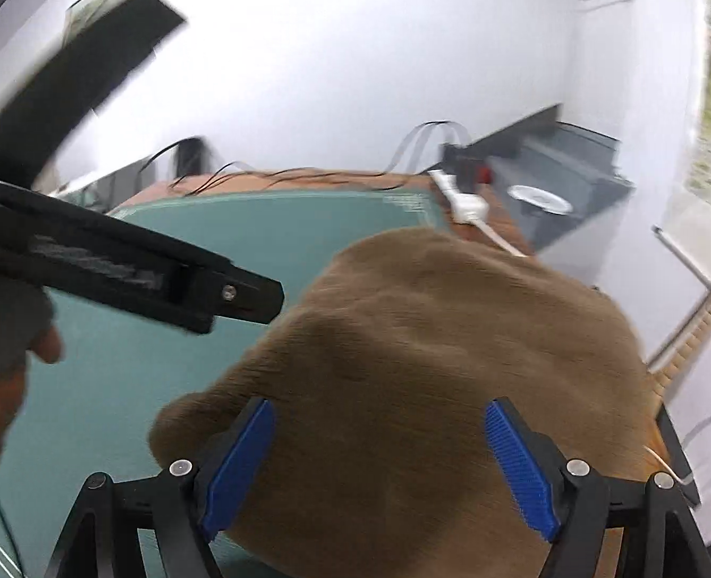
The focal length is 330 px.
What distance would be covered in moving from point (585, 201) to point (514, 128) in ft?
2.848

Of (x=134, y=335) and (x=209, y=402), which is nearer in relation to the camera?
(x=209, y=402)

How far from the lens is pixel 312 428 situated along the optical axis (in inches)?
4.87

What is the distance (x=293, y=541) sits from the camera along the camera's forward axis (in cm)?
9.9

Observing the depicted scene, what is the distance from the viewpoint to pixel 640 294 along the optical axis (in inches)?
36.69

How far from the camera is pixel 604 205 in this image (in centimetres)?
105.5

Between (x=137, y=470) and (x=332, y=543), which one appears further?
(x=137, y=470)

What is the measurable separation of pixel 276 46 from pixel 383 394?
6.896 ft

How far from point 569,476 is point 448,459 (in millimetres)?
62

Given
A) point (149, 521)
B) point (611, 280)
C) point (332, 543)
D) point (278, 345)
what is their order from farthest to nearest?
point (611, 280), point (278, 345), point (332, 543), point (149, 521)

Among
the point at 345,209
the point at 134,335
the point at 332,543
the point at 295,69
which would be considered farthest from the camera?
the point at 295,69

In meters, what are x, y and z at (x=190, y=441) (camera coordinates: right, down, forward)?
(-0.072, 0.063, 0.116)

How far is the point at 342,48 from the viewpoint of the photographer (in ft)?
4.986

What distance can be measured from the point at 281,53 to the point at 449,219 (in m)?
1.762

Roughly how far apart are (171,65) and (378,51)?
1.364 m

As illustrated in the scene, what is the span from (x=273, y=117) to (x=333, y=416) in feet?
6.744

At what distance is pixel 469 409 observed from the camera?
124 millimetres

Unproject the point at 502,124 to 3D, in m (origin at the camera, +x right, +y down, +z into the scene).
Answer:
(0.884, -1.035, 1.683)

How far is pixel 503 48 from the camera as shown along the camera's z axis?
1.392 metres

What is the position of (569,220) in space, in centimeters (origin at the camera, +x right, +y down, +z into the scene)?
(89.4, -30.3, 114.2)

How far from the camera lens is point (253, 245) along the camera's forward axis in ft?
1.413

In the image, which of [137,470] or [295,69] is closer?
[137,470]

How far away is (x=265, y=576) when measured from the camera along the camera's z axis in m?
0.119
